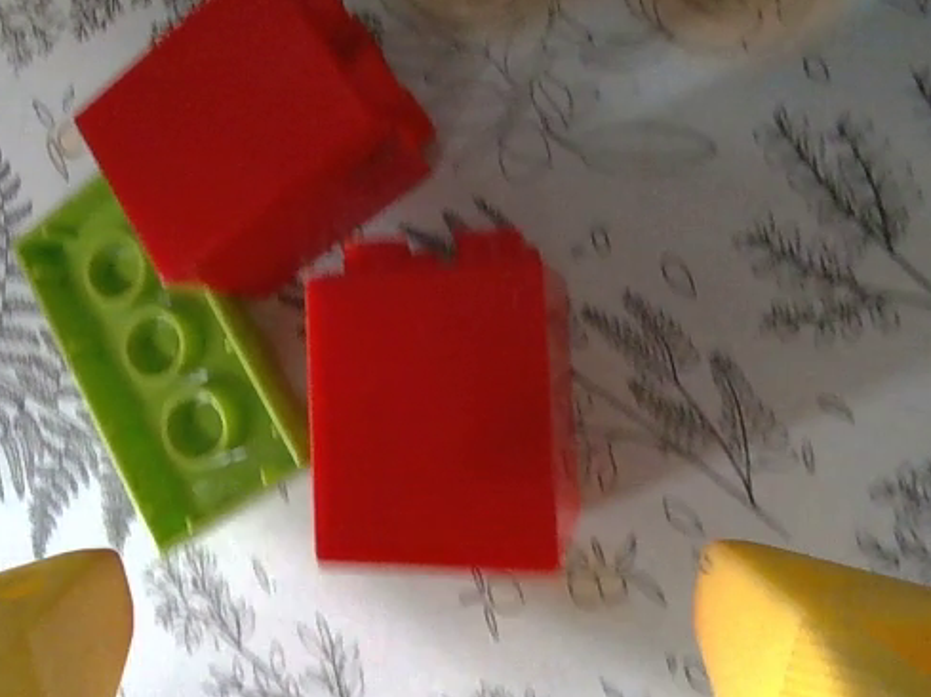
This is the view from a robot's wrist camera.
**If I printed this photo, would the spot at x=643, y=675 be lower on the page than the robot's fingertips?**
yes

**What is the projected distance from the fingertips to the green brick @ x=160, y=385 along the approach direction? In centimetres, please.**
4.3cm

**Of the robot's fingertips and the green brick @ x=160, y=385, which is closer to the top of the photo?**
the green brick @ x=160, y=385

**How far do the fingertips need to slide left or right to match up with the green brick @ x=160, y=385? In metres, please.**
0.043m left

